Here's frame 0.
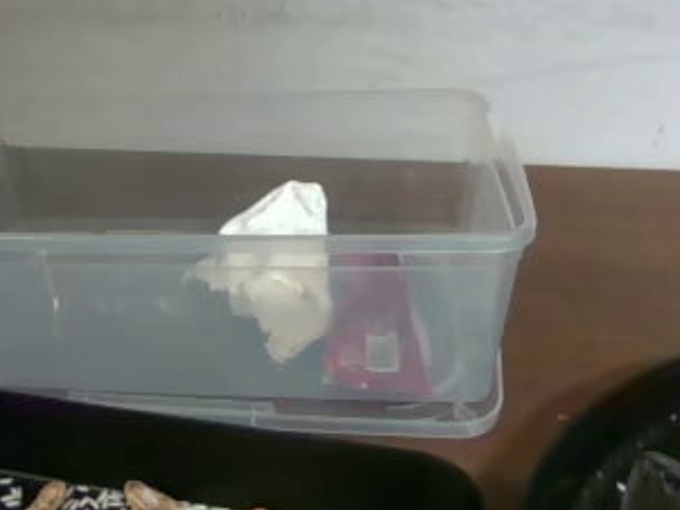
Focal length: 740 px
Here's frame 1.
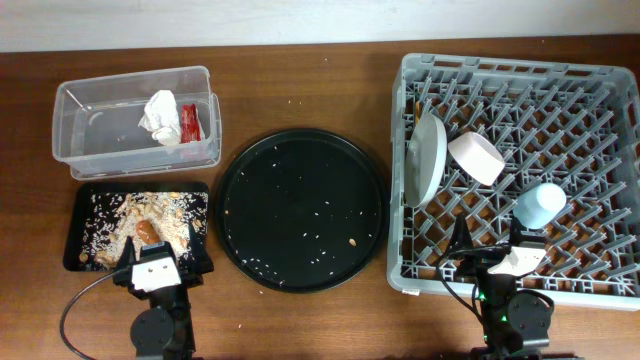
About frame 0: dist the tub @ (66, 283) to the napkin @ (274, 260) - 8.6 centimetres.
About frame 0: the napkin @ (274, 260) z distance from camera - 29.8 centimetres.
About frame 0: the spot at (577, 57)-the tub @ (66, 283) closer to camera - The tub @ (66, 283).
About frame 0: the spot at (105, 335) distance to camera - 30.5 centimetres.
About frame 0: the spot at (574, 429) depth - 32.1 centimetres.
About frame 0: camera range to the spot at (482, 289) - 31.4 centimetres.
